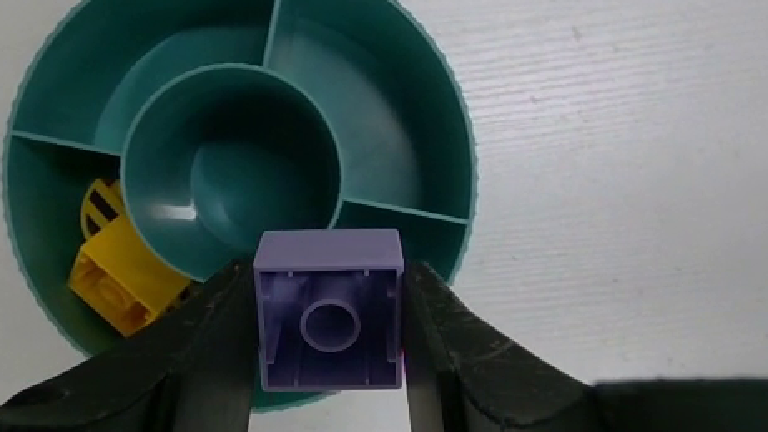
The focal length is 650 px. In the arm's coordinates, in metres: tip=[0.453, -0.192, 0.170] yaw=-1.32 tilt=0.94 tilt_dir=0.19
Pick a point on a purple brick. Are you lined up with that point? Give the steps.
Purple brick: at (328, 284)
Spot straight below the gripper: (328, 272)
Offset right in the image ≈ 0.000 m
Offset up in the image ≈ -0.002 m
Image right, in the arm's axes = (cos(yaw), sin(yaw)) = (cos(-1.32), sin(-1.32)) = (0.248, -0.969)
Image up, in the arm's axes = (-sin(yaw), cos(yaw)) = (0.969, 0.248)
Move = offset right × image right + offset up × image up = 0.000 × (0.248, -0.969) + (-0.002) × (0.969, 0.248) = (-0.002, 0.000) m
Goal = tip + move = (0.453, -0.192) + (-0.002, 0.000) = (0.451, -0.192) m
Length of the move = √((-0.002)² + 0.000²) = 0.002 m
Lined up (within 0.02 m)? 0.002 < 0.02, so yes
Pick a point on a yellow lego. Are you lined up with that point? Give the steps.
Yellow lego: at (118, 274)
Spot straight below the gripper: (328, 272)
Offset right in the image ≈ -0.065 m
Offset up in the image ≈ -0.003 m
Image right, in the arm's axes = (cos(yaw), sin(yaw)) = (cos(-1.32), sin(-1.32)) = (0.248, -0.969)
Image up, in the arm's axes = (-sin(yaw), cos(yaw)) = (0.969, 0.248)
Move = offset right × image right + offset up × image up = -0.065 × (0.248, -0.969) + (-0.003) × (0.969, 0.248) = (-0.019, 0.062) m
Goal = tip + move = (0.453, -0.192) + (-0.019, 0.062) = (0.434, -0.130) m
Length of the move = √((-0.019)² + 0.062²) = 0.065 m
Lined up (within 0.02 m)? 0.065 ≥ 0.02, so no
